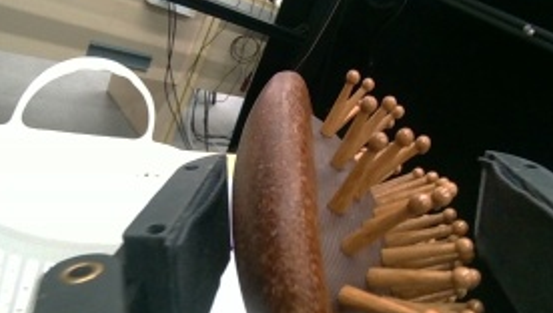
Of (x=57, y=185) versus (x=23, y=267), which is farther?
(x=57, y=185)

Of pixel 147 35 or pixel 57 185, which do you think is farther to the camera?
pixel 147 35

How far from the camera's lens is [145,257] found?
0.237 feet

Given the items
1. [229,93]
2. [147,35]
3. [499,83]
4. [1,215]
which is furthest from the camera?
[229,93]

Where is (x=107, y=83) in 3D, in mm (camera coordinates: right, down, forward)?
(-815, -355, 2178)

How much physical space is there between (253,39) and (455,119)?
0.856 metres

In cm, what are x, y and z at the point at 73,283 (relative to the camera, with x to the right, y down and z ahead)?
(-3.0, 1.9, 6.6)

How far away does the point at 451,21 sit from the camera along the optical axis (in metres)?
1.299

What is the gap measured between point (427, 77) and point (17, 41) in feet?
4.097

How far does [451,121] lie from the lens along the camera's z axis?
1.306 m

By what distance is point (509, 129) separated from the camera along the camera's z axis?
3.810ft

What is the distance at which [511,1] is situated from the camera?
116.2 centimetres

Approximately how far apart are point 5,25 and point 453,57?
1.311m

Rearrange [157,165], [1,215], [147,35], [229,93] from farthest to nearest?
1. [229,93]
2. [147,35]
3. [157,165]
4. [1,215]

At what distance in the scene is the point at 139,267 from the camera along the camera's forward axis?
0.073 metres

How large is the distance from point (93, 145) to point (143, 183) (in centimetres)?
4.6

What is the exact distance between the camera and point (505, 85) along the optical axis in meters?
1.165

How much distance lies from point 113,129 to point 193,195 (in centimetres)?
188.0

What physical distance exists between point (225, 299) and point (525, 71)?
3.577ft

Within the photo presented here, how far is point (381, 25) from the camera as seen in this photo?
151.1 cm

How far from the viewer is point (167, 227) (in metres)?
0.074

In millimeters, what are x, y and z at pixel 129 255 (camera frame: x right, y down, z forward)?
(-24, 16, 73)

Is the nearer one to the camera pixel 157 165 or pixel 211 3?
pixel 157 165
